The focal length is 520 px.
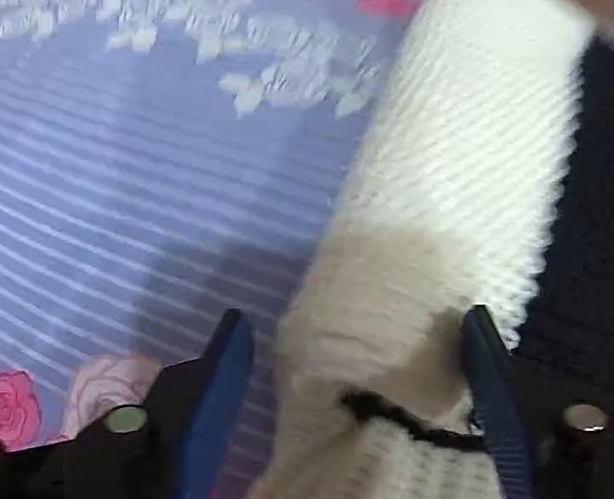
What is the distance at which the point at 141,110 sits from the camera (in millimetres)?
180

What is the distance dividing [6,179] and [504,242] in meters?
0.173

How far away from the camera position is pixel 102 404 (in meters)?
0.140

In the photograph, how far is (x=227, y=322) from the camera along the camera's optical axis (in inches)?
4.54

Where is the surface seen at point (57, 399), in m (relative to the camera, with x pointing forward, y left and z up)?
(0.141, 0.075, -0.047)

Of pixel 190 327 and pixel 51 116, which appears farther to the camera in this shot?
pixel 51 116

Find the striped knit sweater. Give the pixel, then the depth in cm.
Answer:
(524, 172), 14.4 cm

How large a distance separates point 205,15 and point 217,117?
0.180 feet

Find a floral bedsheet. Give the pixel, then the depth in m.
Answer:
(31, 156), 0.176 m

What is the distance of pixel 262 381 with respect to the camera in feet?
0.470

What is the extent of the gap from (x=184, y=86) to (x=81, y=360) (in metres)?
0.104

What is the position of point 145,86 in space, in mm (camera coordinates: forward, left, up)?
(185, 62, 60)

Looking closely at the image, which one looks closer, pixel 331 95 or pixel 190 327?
pixel 190 327

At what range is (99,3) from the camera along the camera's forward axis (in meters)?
0.207

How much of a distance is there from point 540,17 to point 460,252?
0.107 meters

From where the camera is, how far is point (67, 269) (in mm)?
158

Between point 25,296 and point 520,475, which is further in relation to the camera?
point 25,296

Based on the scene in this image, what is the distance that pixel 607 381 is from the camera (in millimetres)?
125

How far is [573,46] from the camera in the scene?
16.7 centimetres
